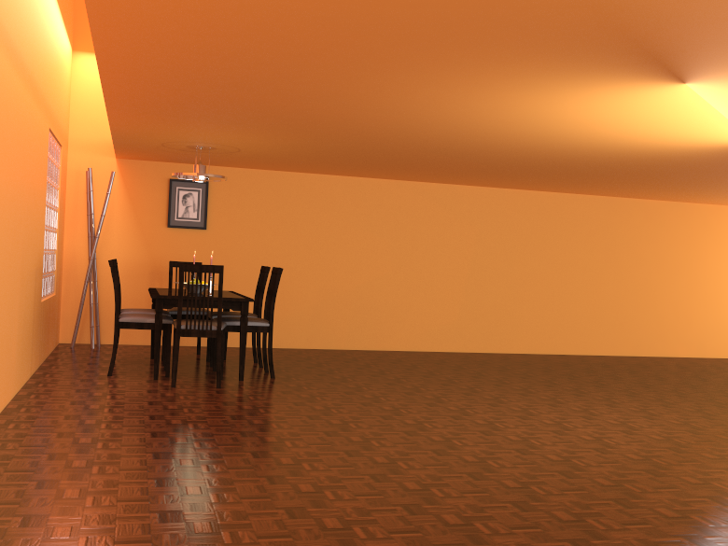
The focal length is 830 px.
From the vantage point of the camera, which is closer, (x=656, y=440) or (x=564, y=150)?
(x=656, y=440)

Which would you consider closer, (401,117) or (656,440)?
(656,440)

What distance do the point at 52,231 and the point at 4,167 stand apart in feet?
8.78

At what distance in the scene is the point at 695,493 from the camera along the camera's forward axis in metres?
3.34

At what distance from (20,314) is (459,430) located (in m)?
2.60

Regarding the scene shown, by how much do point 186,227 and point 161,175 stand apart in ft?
1.73

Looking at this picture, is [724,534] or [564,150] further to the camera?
[564,150]

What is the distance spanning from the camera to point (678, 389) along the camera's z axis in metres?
6.49

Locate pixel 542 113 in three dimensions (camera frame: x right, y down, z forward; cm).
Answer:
(96, -86, 449)

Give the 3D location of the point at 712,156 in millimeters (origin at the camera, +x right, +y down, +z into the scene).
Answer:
(2396, -802, 5734)

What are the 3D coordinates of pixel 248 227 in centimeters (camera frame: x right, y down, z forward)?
(-111, -44, 792)

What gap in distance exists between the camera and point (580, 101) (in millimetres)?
4131

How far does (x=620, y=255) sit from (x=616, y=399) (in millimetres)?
3544

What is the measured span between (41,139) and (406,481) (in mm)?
3564

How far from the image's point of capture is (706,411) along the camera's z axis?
5483 mm

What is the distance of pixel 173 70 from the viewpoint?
3.86 m

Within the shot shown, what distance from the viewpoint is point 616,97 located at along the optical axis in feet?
13.1

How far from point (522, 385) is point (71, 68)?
15.8 feet

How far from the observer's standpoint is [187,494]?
2944 millimetres

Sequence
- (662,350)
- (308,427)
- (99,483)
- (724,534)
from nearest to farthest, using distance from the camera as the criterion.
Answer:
(724,534), (99,483), (308,427), (662,350)

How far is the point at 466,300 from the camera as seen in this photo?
8533mm

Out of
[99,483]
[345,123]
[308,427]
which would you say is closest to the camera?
[99,483]

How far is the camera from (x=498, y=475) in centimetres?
346
